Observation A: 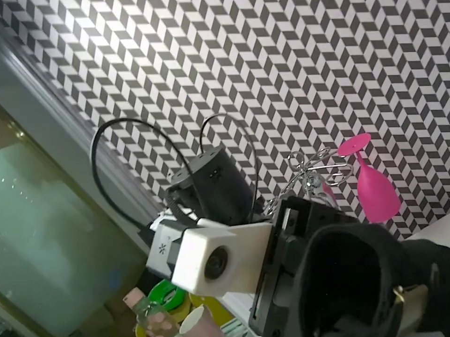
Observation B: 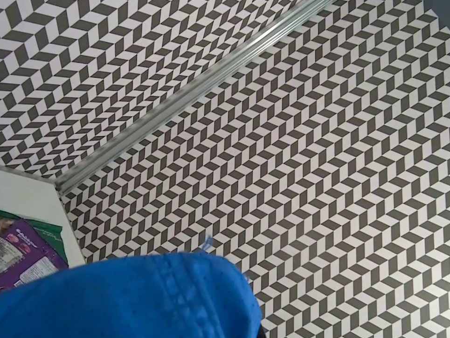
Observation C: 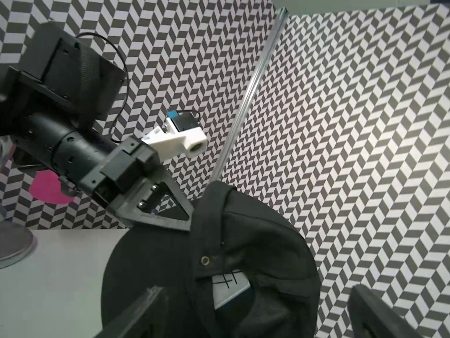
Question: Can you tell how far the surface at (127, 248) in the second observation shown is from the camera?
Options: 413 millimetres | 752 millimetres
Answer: 752 millimetres

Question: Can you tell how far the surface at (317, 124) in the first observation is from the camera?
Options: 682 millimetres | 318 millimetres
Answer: 682 millimetres

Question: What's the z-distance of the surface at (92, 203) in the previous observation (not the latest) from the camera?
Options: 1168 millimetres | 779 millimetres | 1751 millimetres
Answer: 779 millimetres

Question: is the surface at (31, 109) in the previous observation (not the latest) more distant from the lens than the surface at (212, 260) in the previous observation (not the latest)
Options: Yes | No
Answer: Yes

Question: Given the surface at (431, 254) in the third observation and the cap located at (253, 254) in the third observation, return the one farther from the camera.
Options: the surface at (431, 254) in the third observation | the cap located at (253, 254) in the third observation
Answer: the surface at (431, 254) in the third observation

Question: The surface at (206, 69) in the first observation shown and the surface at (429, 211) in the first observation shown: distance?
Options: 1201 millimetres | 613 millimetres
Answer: 613 millimetres

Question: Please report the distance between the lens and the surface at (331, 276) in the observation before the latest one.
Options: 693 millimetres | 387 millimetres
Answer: 693 millimetres

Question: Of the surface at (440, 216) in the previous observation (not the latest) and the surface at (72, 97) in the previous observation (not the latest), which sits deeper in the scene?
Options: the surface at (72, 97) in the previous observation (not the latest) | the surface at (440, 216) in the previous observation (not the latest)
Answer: the surface at (440, 216) in the previous observation (not the latest)

